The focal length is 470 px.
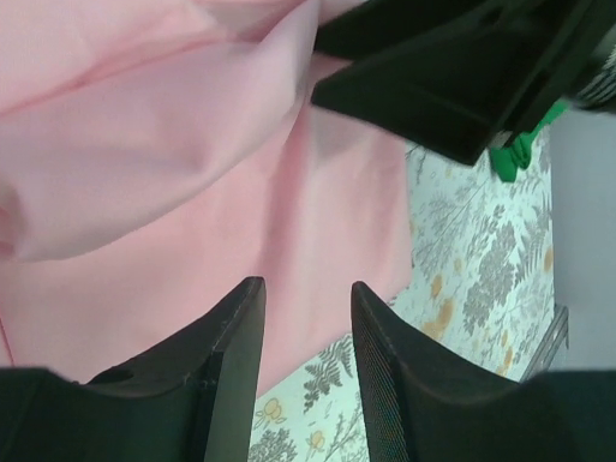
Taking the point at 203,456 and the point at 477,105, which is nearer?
the point at 203,456

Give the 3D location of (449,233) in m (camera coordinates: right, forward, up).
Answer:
(0.134, 0.445, -0.002)

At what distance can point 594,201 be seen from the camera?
0.666m

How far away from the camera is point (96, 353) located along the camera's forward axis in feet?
0.643

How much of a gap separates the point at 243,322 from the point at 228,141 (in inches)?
4.11

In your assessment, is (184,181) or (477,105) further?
(477,105)

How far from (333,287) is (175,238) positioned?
10.9 centimetres

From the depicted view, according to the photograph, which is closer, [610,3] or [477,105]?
[610,3]

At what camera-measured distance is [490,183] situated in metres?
0.503

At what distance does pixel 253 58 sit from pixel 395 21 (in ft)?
0.263

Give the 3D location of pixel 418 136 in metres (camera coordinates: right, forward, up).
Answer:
(0.051, 0.218, 0.044)

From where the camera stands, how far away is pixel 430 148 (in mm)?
218

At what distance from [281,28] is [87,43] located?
0.287 feet

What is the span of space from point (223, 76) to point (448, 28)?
9.3cm

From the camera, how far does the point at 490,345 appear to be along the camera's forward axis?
0.561m

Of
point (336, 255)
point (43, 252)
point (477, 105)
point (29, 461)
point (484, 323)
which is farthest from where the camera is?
point (484, 323)

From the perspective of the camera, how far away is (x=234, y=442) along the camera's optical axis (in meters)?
0.088

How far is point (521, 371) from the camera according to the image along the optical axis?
26.21 inches

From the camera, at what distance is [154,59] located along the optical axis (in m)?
0.196

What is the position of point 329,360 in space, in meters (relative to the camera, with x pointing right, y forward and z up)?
(0.015, 0.329, -0.091)

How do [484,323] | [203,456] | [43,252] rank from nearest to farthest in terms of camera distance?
[203,456]
[43,252]
[484,323]

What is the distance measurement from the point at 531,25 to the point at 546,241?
1.904ft

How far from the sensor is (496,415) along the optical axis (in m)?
0.038
